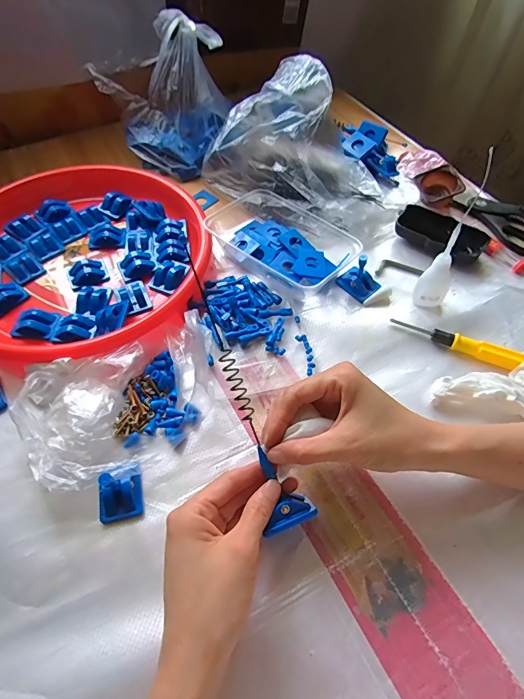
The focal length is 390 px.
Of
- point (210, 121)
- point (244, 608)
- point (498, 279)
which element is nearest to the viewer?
point (244, 608)

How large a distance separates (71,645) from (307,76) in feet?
1.949

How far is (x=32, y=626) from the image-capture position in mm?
279

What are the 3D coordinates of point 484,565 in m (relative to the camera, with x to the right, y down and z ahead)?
(0.174, 0.168, 0.304)

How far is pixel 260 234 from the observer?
1.611 ft

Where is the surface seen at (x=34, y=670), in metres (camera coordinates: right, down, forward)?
(-0.153, 0.216, 0.263)

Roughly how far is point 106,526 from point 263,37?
0.814 meters

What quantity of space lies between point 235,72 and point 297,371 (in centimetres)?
65.5

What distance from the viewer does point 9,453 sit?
348 mm

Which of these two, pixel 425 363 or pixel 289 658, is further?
pixel 425 363

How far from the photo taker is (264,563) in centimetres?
30.4

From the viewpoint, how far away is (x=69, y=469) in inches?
12.27

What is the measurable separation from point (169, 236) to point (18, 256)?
17.8 cm

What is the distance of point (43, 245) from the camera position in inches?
18.87

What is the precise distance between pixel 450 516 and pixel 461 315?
0.222m

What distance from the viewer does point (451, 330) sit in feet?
1.391

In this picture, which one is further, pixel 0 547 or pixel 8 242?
pixel 8 242

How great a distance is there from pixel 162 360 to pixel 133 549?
170mm

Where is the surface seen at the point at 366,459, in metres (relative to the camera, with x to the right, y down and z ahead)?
(0.073, 0.077, 0.275)

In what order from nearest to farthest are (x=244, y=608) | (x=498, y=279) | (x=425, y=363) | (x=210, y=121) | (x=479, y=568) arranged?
(x=244, y=608) < (x=479, y=568) < (x=425, y=363) < (x=498, y=279) < (x=210, y=121)

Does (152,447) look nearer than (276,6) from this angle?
Yes

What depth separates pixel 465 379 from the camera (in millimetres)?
368

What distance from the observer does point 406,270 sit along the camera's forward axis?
0.485 m
